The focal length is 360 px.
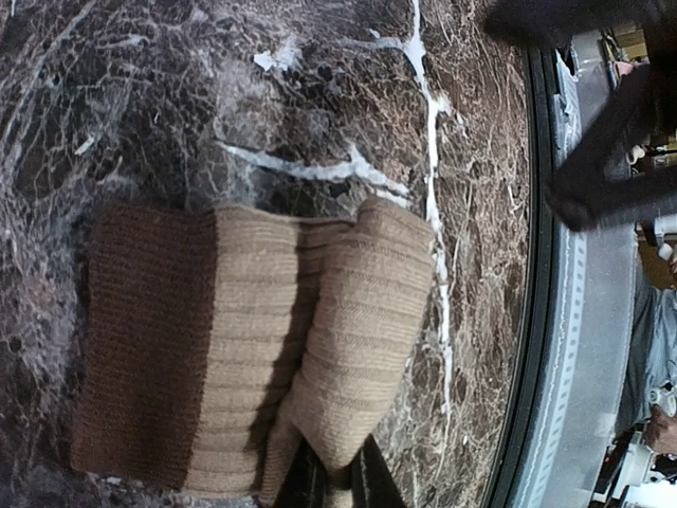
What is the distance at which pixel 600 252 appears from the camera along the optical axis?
0.299 metres

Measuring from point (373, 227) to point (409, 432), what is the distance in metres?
0.098

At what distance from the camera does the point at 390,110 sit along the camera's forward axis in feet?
0.419

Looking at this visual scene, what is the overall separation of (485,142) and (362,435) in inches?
6.00

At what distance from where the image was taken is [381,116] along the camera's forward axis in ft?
0.411

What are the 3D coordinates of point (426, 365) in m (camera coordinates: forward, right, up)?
(0.139, 0.039, -0.044)

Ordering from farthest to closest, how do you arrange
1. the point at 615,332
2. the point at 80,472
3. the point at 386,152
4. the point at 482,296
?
1. the point at 615,332
2. the point at 482,296
3. the point at 386,152
4. the point at 80,472

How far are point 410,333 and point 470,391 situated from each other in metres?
0.099

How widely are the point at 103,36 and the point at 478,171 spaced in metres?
0.161

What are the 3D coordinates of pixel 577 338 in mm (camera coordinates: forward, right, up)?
(252, 208, -69)

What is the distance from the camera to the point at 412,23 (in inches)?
5.45

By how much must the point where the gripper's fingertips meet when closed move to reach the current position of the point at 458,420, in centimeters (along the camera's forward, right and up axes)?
(6.3, 5.9, -2.7)

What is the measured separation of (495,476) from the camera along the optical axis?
18.3 cm

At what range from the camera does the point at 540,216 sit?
0.683 ft

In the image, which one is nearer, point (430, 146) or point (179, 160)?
point (179, 160)

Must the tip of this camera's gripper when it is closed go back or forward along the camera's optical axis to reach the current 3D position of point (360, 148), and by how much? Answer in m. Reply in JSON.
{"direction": "forward", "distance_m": 0.029}

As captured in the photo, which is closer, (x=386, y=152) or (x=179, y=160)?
(x=179, y=160)

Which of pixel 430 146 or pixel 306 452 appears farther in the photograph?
pixel 430 146

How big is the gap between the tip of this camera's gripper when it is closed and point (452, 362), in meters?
0.078

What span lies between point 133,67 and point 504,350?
0.670ft

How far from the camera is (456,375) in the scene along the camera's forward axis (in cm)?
15.1

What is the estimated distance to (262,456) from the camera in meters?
0.084

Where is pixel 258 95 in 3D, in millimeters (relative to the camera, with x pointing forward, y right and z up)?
(97, -21, 46)

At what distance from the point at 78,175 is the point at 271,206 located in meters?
0.052

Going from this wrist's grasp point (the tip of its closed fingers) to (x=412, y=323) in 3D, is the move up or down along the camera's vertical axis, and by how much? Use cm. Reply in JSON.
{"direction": "up", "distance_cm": 3.5}

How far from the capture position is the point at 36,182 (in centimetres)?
6.3

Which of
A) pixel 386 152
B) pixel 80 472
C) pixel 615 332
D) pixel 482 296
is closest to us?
pixel 80 472
